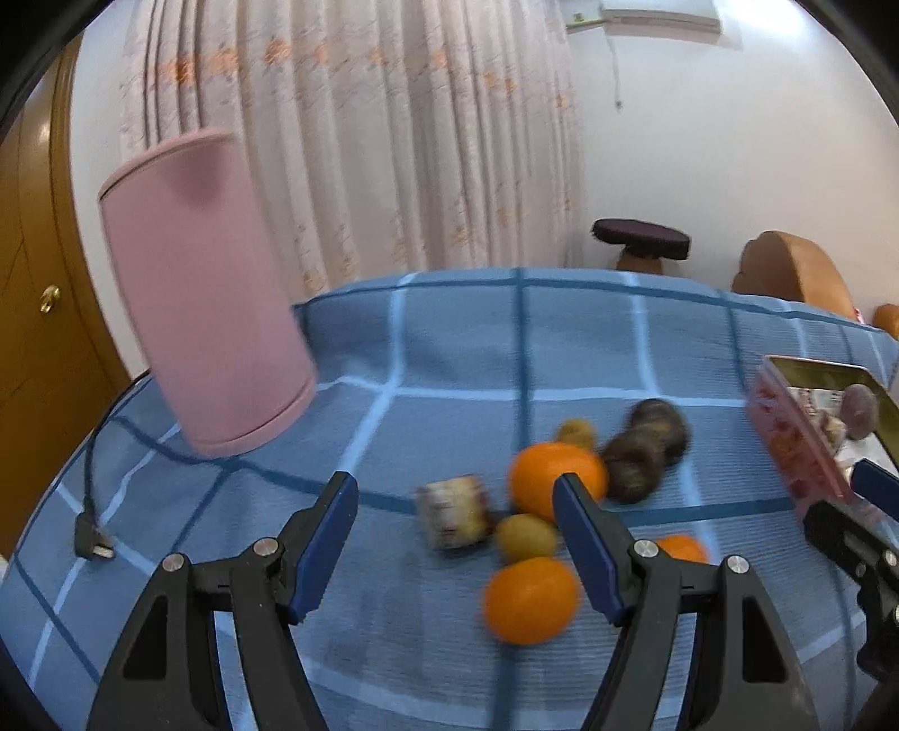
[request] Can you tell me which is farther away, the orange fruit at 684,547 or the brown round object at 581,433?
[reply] The brown round object
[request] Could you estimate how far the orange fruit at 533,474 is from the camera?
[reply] Around 15.3cm
